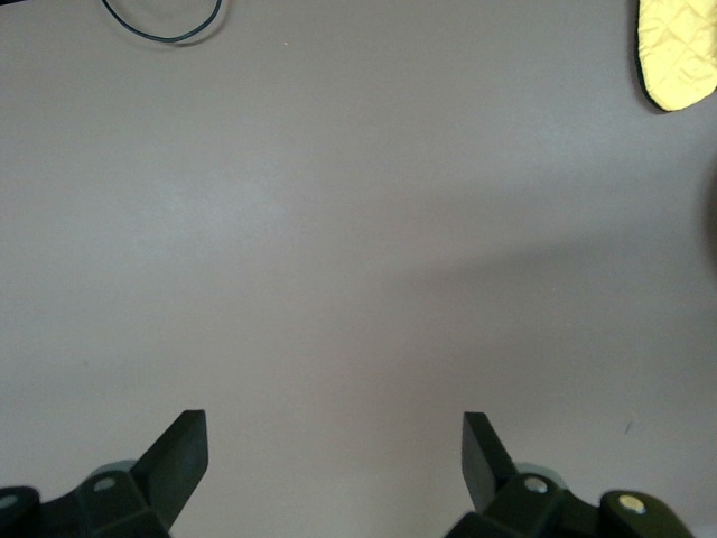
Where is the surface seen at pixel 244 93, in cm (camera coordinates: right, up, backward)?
(-14.3, 22.0, -52.6)

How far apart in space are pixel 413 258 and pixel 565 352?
244 millimetres

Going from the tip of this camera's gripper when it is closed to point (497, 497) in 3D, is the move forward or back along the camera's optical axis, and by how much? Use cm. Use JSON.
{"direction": "back", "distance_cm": 6.2}

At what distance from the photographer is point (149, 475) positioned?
11.4 centimetres

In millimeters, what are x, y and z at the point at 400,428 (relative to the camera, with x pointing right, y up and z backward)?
(53, -213, -598)

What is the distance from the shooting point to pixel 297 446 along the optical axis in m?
0.599

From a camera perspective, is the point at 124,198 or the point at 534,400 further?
the point at 534,400

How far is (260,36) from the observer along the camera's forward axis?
517 mm

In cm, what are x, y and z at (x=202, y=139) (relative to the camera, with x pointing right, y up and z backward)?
(-19.8, 16.6, -53.4)

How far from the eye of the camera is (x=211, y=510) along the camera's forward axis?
61.3 centimetres

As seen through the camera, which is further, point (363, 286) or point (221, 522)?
point (221, 522)

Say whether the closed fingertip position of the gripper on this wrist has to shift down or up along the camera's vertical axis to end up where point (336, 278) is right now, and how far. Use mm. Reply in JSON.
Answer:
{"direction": "up", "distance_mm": 56}

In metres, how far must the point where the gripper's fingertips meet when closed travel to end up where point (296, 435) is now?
0.468

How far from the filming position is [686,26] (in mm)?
508

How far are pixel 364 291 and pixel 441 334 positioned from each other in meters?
0.118

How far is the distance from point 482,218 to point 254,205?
0.948 ft

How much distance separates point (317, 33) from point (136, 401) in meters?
0.532

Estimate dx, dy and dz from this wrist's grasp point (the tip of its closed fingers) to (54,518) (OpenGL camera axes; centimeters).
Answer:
(-6.2, 0.5, 6.3)

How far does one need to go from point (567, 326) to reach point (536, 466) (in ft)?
0.674

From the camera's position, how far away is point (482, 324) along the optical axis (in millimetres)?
576

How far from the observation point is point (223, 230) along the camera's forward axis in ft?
1.809

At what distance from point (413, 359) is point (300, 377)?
15.4cm

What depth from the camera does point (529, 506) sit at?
0.319ft

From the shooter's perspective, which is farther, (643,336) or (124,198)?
(643,336)

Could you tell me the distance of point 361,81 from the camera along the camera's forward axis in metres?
0.526
